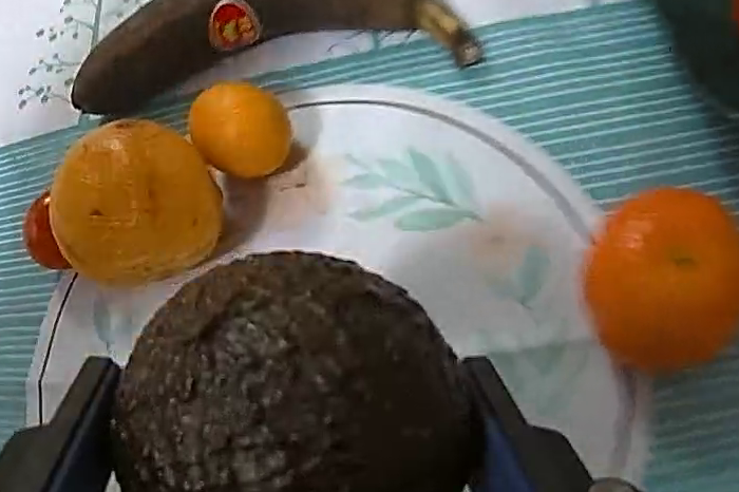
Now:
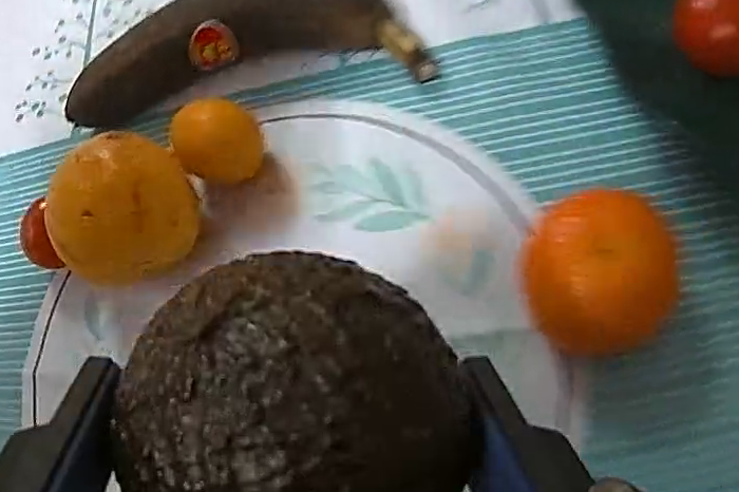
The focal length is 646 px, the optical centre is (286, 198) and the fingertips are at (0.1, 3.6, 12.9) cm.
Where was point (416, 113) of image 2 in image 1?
[459, 100]
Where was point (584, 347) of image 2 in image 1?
[651, 362]
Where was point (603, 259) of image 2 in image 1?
[680, 268]
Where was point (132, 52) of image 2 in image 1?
[144, 30]
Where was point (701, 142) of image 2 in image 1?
out of view
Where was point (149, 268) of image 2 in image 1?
[164, 270]
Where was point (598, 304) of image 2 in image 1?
[671, 316]
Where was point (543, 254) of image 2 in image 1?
[609, 261]
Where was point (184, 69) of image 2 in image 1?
[202, 49]
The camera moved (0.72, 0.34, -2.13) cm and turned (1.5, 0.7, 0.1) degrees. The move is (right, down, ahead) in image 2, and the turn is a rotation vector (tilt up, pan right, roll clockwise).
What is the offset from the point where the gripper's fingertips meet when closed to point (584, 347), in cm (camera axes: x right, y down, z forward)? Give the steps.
Same point in image 1: (651, 362)
Lens distortion: too large to triangulate
Depth ≈ 15.2 cm
Right of the camera ≈ 7.7 cm
Down from the camera ≈ 3.9 cm
Offset = (right, down, depth) - fingertips = (7.7, 3.9, 15.2) - (0.1, 3.6, 12.9) = (7.6, 0.3, 2.3) cm
Would closing now pinch that exact spot? no
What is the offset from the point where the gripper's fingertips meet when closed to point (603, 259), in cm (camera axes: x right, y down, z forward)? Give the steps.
Same point in image 1: (680, 268)
Lens distortion: too large to triangulate
Depth ≈ 14.5 cm
Right of the camera ≈ 7.8 cm
Down from the camera ≈ 1.5 cm
Offset = (right, down, depth) - fingertips = (7.8, 1.5, 14.5) - (0.1, 3.6, 12.9) = (7.7, -2.1, 1.6) cm
Would closing now pinch that exact spot? no
